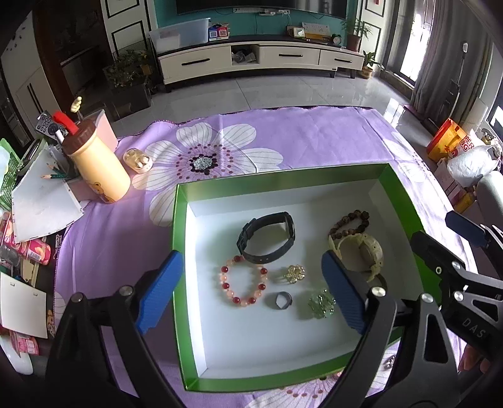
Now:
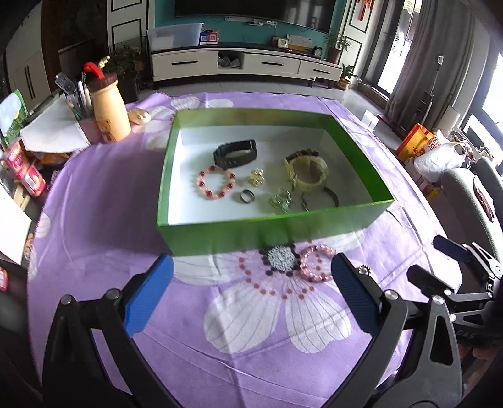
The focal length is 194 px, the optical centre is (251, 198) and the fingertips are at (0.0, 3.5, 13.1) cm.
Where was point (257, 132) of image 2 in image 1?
[293, 195]
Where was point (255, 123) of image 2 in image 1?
[290, 186]
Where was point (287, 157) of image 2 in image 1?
[332, 232]
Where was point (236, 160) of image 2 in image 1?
[269, 256]
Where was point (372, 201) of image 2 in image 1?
[422, 291]
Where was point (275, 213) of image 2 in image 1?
[316, 319]
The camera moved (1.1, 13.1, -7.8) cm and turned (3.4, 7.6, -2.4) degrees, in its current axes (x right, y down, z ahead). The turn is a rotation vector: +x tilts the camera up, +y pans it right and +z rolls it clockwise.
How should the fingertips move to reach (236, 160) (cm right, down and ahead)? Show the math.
Match in image 1: (269, 256)
Lens distortion: small
Corrected for the turn = (269, 256) rotated by (-3.4, -7.6, 2.4) degrees = (241, 269)
Disparity in y = 269 - 160 = 109 px
Pixels from centre = 269 - 198 = 71 px
Depth = (focal length × move down - pixels from centre × move ahead) / disparity = (194 × 13.1 - 71 × (-7.8)) / 109 = (2541.4 - (-553.8)) / 109 = 3095.2 / 109 = 28.4 cm
Right of the camera ≈ -2.2 cm
Down from the camera ≈ -5.7 cm
Offset = (right, down, depth) - fingertips = (-2.2, -5.7, 28.4) - (0.0, 3.5, 13.1) = (-2.2, -9.2, 15.3) cm
Would closing now pinch that exact spot? no
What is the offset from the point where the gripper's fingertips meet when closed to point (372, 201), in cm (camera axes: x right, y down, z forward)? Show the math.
Match in image 1: (422, 291)
Lens distortion: too large to triangulate
Depth by eye ≈ 24.8 cm
Right of the camera ≈ 18.0 cm
Down from the camera ≈ 0.4 cm
Offset = (right, down, depth) - fingertips = (18.0, 0.4, 24.8) - (0.0, 3.5, 13.1) = (18.0, -3.1, 11.7) cm
Would closing now pinch that exact spot? no
